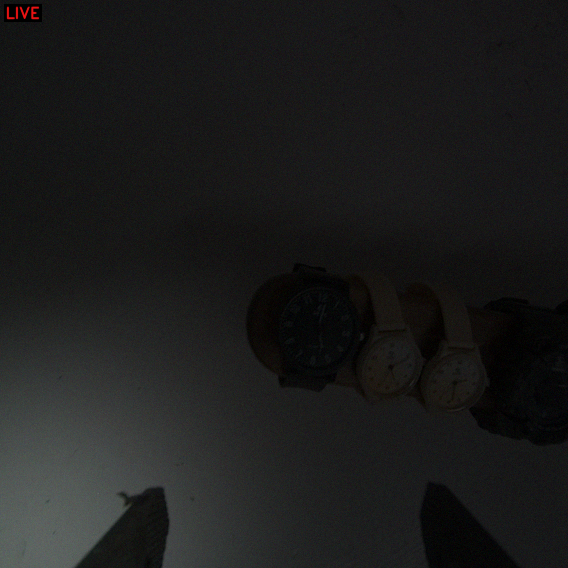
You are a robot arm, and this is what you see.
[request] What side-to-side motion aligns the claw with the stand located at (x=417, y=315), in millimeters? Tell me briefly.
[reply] Around 61 mm right.
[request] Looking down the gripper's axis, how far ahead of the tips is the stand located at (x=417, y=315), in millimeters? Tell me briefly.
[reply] 103 mm in the pointing direction.
